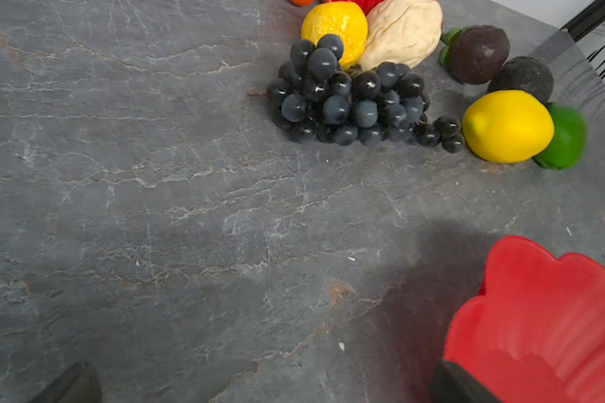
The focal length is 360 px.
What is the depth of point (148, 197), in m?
0.210
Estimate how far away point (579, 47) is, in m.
0.724
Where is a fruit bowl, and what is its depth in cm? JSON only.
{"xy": [553, 336], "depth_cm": 26.7}
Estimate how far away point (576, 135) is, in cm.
37.4
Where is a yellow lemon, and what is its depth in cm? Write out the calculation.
Position in the image: (510, 127)
Endpoints: (506, 90), (511, 162)
Span in pixels = sqrt((511 - 506)**2 + (162 - 90)**2) = 72 px
Real span ~ 6.3 cm
Depth = focal length * real span / span in pixels = 360 * 6.3 / 72 = 31.5 cm
